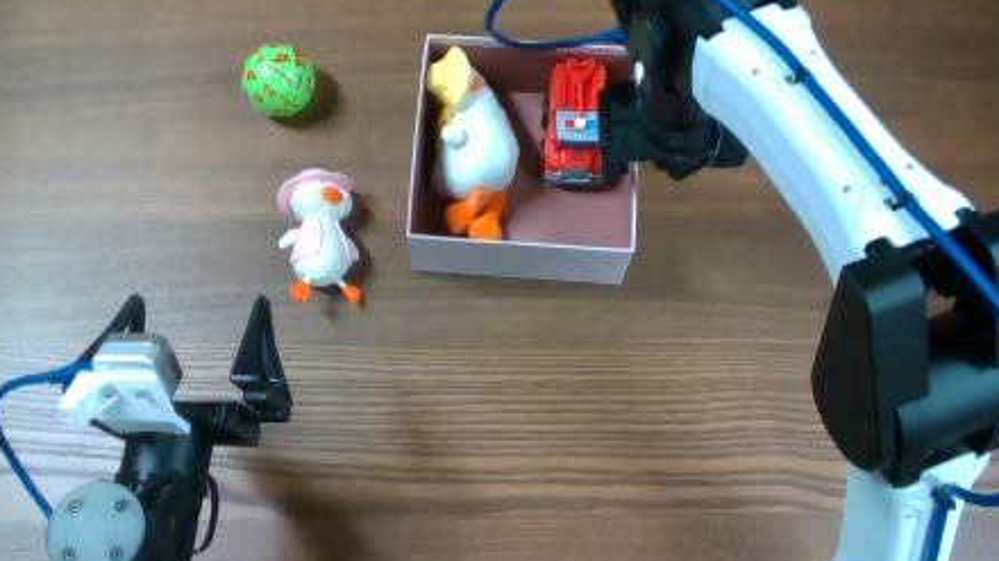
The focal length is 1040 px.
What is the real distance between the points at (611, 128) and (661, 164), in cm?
4.7
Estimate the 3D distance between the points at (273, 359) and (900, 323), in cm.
43.1
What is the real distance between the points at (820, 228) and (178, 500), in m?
0.432
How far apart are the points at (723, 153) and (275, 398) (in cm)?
37.2
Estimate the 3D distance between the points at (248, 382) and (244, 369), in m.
0.010
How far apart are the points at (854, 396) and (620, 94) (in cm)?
35.0
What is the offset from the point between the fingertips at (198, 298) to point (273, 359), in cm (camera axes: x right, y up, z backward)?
5.7, -4.3, 1.5
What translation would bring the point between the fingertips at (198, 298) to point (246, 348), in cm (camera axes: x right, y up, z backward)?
4.6, -3.3, 5.0
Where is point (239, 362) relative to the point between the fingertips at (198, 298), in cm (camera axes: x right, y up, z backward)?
4.3, -4.1, 5.9
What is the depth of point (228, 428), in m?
0.692
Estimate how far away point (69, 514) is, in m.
0.593
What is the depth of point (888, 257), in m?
0.478
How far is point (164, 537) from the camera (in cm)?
62.5
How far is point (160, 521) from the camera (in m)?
0.619
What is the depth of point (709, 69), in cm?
59.1
